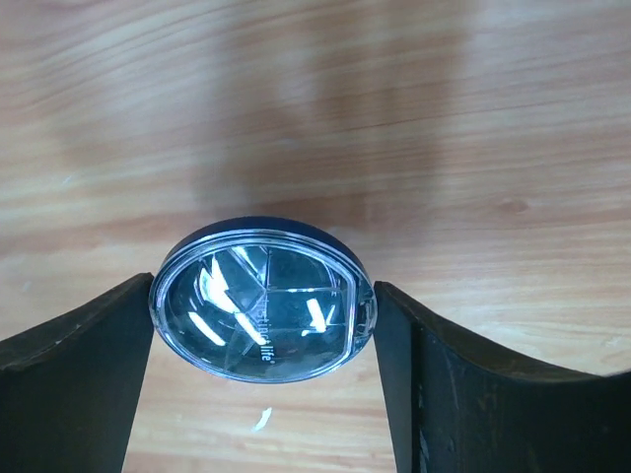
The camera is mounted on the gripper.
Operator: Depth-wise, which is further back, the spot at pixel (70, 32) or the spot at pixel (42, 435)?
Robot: the spot at pixel (70, 32)
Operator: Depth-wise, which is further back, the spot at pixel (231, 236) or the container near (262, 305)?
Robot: the container near (262, 305)
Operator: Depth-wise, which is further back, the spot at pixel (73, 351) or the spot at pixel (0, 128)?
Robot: the spot at pixel (0, 128)
